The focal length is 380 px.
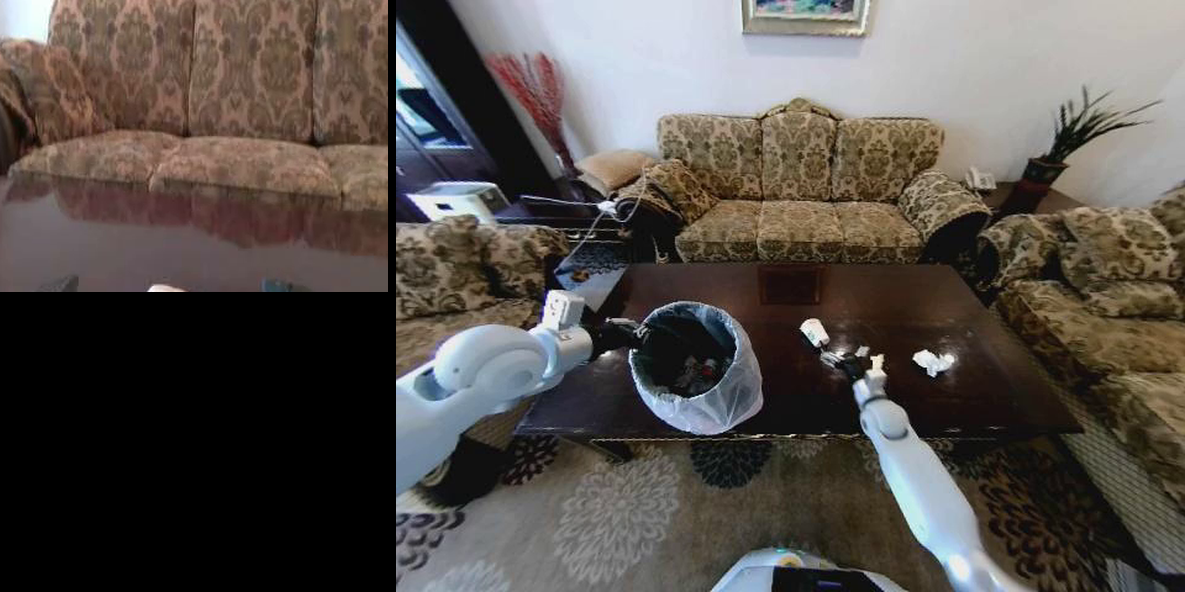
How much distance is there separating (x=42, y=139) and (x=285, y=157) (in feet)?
2.840

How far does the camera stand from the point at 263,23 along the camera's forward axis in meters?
1.691

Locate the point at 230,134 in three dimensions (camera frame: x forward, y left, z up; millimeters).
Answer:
(1663, -149, 37)

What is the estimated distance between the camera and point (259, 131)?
5.407ft

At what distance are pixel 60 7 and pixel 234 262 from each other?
157.2 centimetres

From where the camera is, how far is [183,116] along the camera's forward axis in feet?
5.630

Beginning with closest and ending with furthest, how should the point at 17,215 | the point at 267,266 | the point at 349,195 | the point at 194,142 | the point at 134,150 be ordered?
the point at 267,266
the point at 17,215
the point at 349,195
the point at 134,150
the point at 194,142

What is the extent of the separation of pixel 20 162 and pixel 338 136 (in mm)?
1224

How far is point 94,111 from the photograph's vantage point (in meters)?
1.616

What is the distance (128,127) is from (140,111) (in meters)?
0.078

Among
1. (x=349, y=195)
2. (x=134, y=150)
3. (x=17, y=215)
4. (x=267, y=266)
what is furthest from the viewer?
(x=134, y=150)

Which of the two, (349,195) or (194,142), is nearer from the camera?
(349,195)

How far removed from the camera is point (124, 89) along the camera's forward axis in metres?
1.752

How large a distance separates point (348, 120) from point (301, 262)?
44.45 inches

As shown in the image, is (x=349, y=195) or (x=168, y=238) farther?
(x=349, y=195)

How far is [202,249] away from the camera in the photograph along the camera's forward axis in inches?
23.52

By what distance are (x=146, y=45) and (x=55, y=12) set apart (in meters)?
0.487

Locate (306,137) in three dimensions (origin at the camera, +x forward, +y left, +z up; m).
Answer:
(1.624, -0.452, 0.024)

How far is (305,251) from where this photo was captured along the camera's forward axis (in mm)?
608

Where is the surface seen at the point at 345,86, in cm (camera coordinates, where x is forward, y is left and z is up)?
(160.1, -59.3, 17.7)

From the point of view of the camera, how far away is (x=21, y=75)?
1.408 m

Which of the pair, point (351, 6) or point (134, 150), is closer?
point (134, 150)

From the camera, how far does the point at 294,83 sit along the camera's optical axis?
165.4 centimetres
